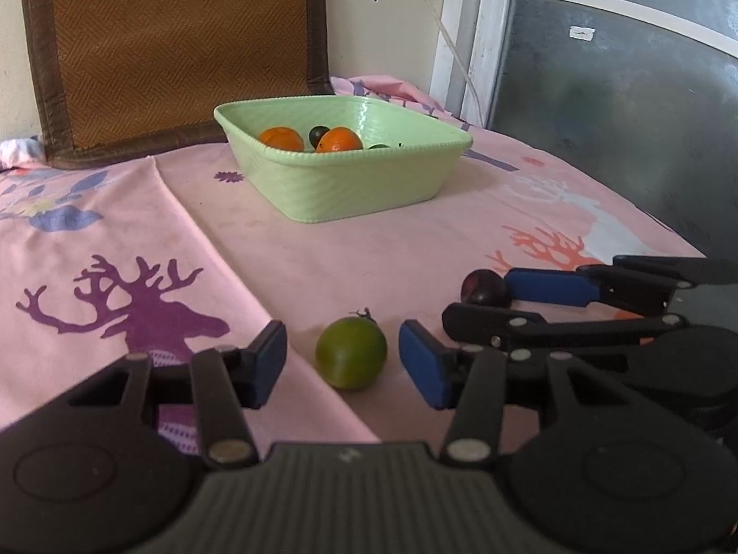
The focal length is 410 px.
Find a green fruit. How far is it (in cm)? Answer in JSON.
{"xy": [351, 352], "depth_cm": 14.7}
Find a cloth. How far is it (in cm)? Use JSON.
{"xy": [340, 253], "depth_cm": 24.3}
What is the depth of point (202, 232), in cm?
23.5
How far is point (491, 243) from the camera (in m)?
0.272
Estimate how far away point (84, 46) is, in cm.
34.6
